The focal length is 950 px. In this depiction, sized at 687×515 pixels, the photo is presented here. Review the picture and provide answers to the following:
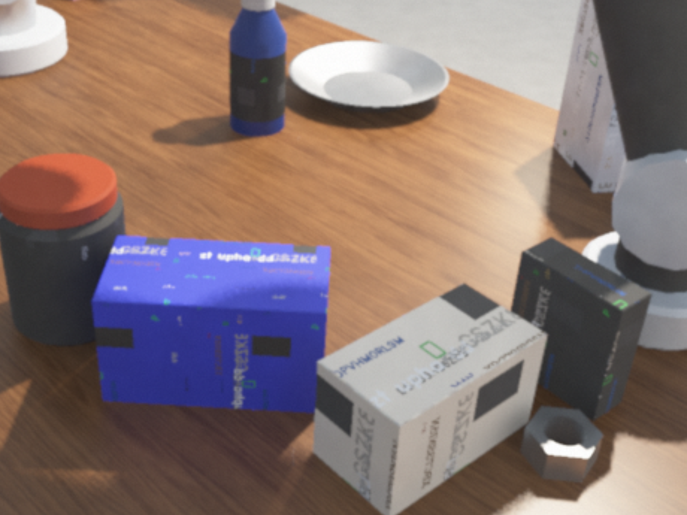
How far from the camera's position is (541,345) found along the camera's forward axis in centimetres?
55.4

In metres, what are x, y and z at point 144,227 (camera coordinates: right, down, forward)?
(-0.158, -0.024, 0.747)

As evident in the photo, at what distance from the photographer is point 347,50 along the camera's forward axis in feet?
3.35

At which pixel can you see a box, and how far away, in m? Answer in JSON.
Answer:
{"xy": [580, 324], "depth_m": 0.576}

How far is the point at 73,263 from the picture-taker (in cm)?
58.4

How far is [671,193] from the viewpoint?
60.0cm

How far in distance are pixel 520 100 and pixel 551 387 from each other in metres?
0.44

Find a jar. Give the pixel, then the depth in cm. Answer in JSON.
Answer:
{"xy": [57, 242], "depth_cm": 57.2}

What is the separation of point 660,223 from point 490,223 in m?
0.19

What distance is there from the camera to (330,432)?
537 millimetres

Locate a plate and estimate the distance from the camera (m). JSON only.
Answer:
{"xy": [368, 75], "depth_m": 1.003}

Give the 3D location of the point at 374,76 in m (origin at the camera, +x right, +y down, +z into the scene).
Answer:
(0.032, -0.191, 1.001)

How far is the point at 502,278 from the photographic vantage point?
717 millimetres

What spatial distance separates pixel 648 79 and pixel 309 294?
0.24 meters

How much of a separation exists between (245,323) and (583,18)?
449 millimetres

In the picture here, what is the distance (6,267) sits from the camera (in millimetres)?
599

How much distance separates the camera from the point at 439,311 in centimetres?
56.3
